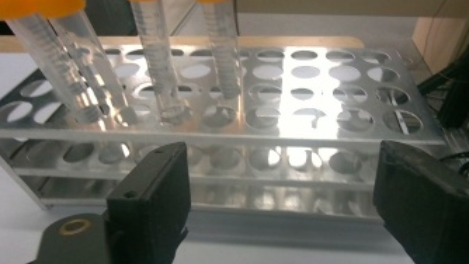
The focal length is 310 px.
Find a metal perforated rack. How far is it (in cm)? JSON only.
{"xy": [282, 142], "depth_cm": 15.1}
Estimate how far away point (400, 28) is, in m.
2.094
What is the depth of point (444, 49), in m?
1.561
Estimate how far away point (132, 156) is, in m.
0.174
